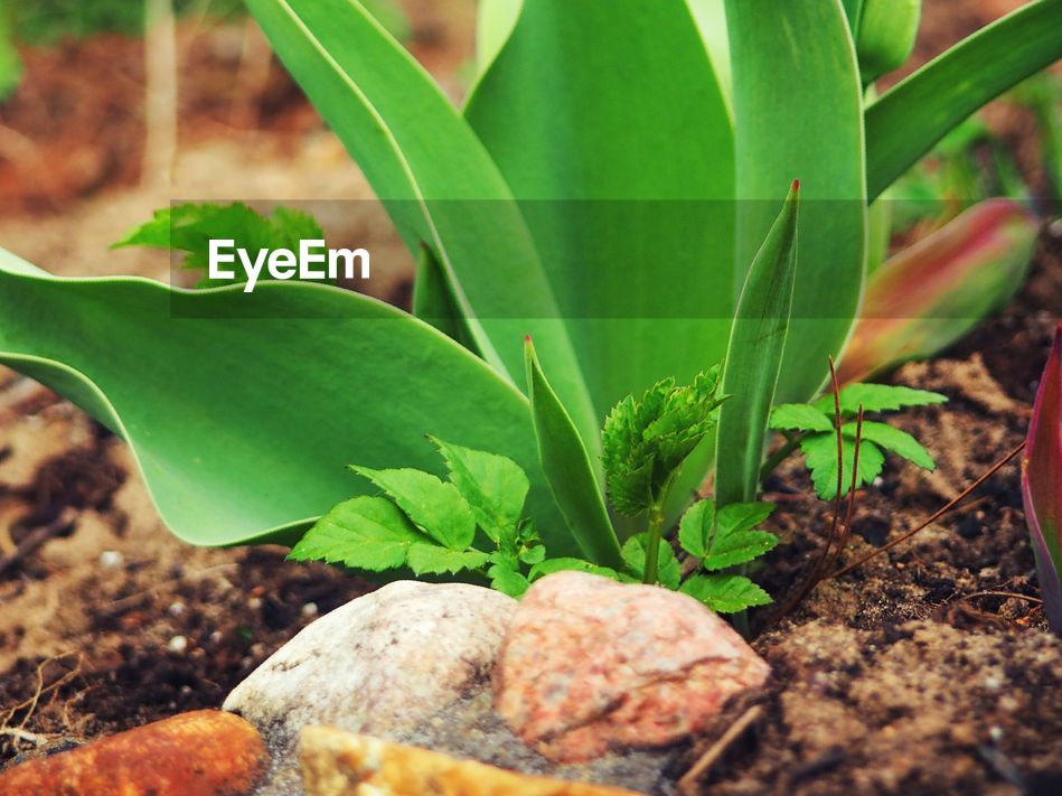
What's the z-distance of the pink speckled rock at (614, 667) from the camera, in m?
0.363

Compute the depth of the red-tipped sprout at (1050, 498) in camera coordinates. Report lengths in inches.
14.7

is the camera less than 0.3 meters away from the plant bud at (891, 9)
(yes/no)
no

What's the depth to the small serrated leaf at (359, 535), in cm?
39.2

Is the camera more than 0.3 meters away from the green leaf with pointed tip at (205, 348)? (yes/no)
yes

